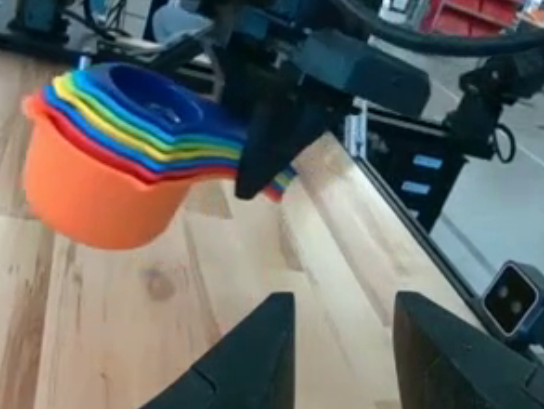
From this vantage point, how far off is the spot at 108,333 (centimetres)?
It's about 33.1 centimetres away.

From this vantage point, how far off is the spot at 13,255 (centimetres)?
It's about 36.5 centimetres away.

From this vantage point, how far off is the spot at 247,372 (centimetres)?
It's about 7.3 centimetres away.

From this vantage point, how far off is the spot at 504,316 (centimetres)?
It's about 43.7 centimetres away.

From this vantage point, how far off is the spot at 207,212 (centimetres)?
It's about 48.7 centimetres away.

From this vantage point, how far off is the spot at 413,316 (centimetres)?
It's about 9.3 centimetres away.

